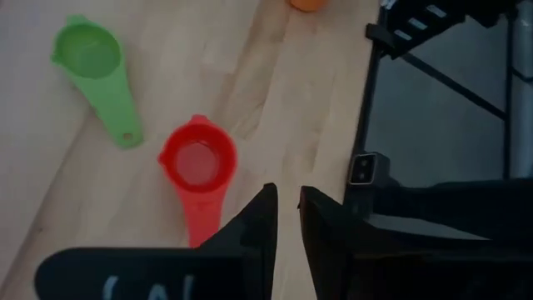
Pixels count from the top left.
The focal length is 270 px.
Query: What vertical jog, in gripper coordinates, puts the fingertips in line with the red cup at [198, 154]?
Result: 5.4cm down
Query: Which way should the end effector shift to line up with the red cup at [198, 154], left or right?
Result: left
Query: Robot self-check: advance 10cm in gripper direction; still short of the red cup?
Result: yes
